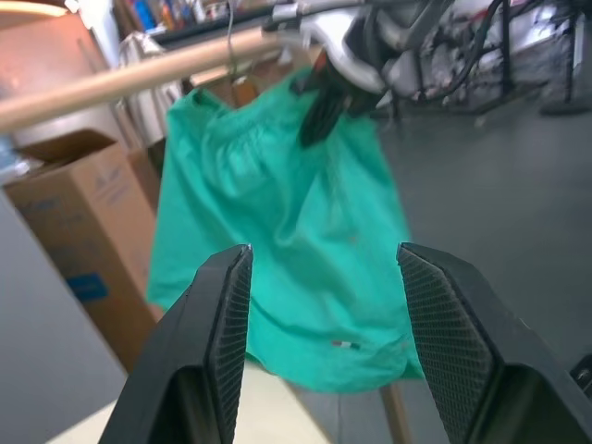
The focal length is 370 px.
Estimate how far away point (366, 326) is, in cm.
34.5
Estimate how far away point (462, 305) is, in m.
0.070
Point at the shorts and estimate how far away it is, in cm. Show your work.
Position in the image: (287, 251)
Edge pixels: (262, 94), (288, 380)
Apparent size = √((288 − 262)² + (380 − 94)²) = 287 px
Physical size ≈ 27.6 cm
Depth = focal length × physical size ÷ apparent size = 370 × 27.6 ÷ 287 = 35.6 cm
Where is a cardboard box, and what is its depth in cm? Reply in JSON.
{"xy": [92, 212], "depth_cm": 88.9}
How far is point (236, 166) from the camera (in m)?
0.354
